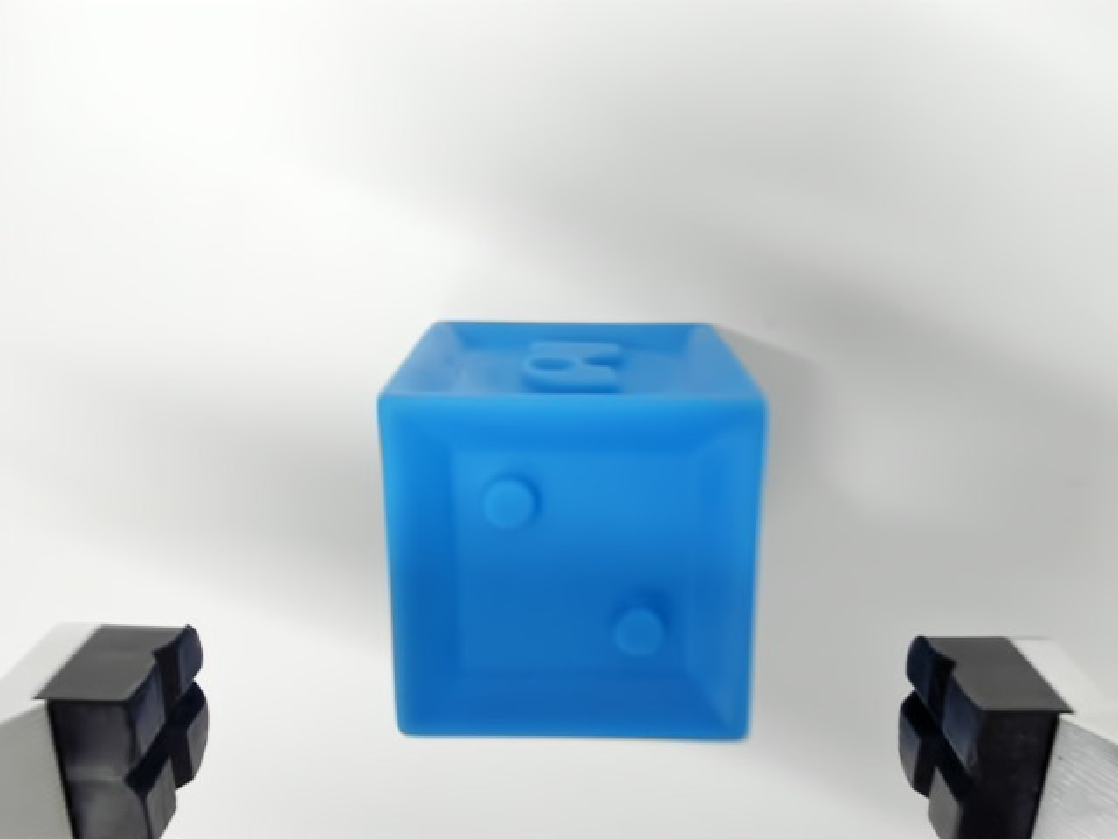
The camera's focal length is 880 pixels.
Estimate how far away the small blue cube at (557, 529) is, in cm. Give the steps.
Actual span: about 4.9 cm
Edge pixels: (388, 527), (757, 533)
Span in pixels = sqrt((757 - 388)^2 + (533 - 527)^2) = 369 px
Distance = focal length * actual span / span in pixels = 880 * 4.9 / 369 = 11.7 cm
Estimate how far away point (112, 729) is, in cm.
9.6
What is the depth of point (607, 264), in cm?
16.2
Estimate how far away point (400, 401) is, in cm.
11.2
